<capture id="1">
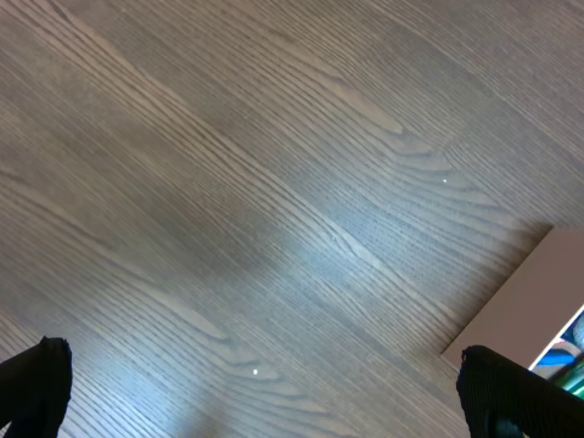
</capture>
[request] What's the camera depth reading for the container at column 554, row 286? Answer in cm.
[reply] The camera is 36.8 cm from the container at column 554, row 286.
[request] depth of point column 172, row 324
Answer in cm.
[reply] The depth is 40.3 cm.
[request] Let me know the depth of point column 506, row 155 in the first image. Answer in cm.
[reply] I'd say 43.0 cm.
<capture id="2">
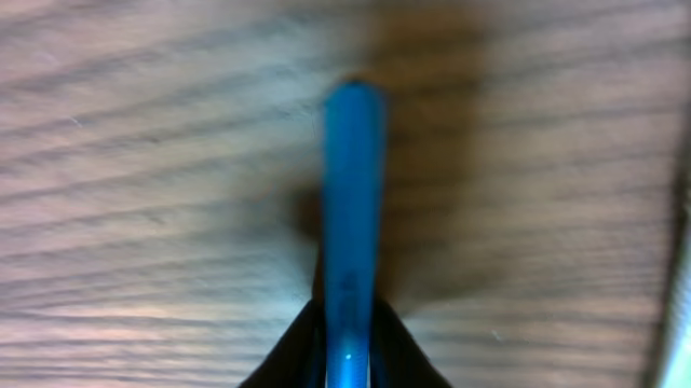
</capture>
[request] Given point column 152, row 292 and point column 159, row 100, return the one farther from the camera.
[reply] Point column 152, row 292 is the more distant one.
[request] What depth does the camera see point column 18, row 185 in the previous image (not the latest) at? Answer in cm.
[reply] Somewhere near 38.8 cm.
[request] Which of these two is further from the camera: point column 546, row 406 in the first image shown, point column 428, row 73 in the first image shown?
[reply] Point column 428, row 73 in the first image shown lies farther out.
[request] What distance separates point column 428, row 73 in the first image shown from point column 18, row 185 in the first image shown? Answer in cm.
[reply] roughly 44.1 cm
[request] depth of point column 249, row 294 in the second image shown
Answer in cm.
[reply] It's roughly 10.0 cm from the lens.
